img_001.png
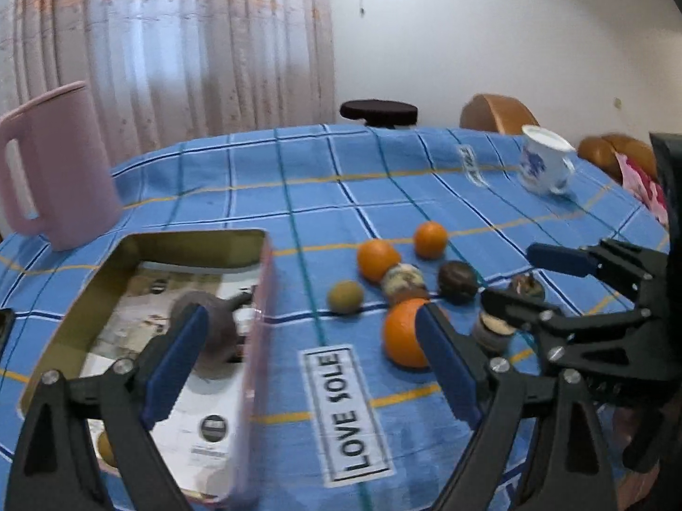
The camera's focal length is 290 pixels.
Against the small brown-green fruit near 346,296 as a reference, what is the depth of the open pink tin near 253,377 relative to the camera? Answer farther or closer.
Closer.
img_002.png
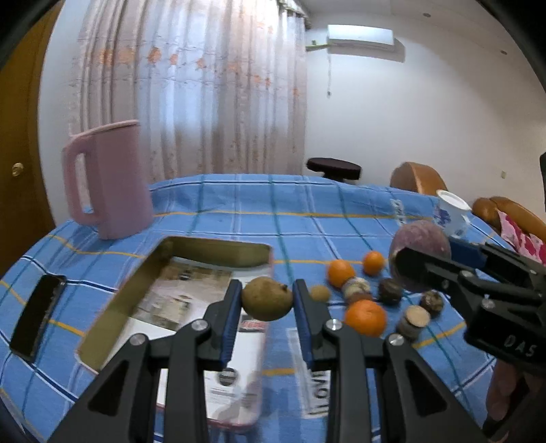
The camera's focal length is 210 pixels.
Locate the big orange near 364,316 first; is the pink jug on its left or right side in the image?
Left.
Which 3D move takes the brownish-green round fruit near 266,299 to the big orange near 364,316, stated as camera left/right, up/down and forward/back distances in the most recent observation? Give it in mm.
93 mm to the right, 44 mm down, 65 mm forward.
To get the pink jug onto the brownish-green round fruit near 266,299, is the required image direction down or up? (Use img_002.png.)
Down.
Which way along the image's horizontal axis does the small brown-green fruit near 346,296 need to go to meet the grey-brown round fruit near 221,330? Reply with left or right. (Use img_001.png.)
Left.
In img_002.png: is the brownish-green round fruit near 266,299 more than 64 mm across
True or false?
False.
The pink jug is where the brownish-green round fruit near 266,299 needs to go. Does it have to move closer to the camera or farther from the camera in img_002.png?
Farther.
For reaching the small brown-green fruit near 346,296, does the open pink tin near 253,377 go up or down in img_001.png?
Up.
